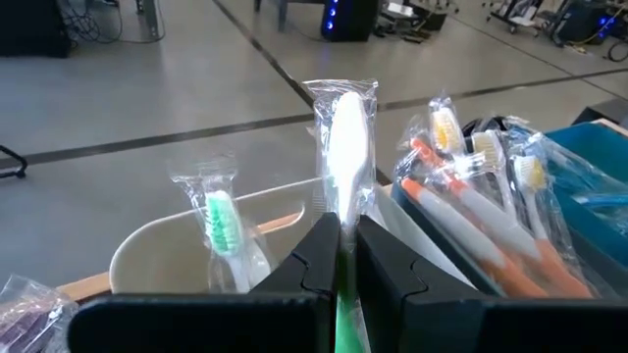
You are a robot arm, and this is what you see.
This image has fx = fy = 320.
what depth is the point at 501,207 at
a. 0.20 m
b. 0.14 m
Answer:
a.
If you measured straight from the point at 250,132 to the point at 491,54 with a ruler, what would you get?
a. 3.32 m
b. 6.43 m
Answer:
a.
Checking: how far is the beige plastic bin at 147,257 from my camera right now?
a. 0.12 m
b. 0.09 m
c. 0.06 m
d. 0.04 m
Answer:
a.
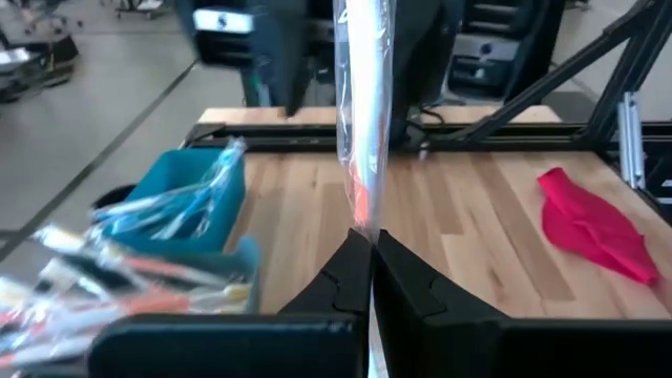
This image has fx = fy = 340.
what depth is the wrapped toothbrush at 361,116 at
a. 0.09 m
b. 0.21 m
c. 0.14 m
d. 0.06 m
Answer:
a.
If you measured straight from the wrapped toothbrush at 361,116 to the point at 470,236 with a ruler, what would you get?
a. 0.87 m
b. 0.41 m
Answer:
b.
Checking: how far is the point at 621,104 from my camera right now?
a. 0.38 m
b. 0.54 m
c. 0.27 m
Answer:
b.
